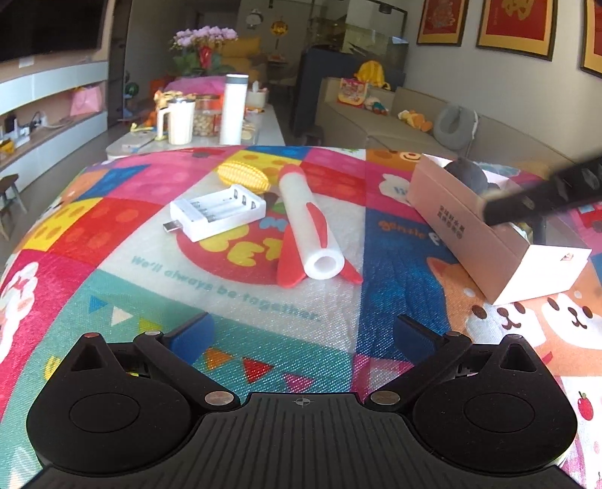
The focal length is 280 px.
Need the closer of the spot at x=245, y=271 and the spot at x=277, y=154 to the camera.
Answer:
The spot at x=245, y=271, by the look of it.
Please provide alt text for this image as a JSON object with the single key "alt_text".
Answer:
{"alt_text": "View from a gripper of assorted items on a brightly patterned cloth in a living room with a sofa and framed wall art."}
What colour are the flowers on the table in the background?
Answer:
The flowers are pink and purple.
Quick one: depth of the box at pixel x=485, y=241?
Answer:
That's 8.5 in.
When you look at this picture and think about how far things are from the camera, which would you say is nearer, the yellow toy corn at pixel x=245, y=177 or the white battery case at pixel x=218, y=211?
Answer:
The white battery case is closer to the camera.
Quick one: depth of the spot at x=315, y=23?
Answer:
Its depth is about 81.4 in.
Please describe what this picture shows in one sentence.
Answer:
A robotic gripper is positioned before a surface covered with a colourful cartoon-patterned cloth, on which several small objects and an open box rest, with a living room in the background.
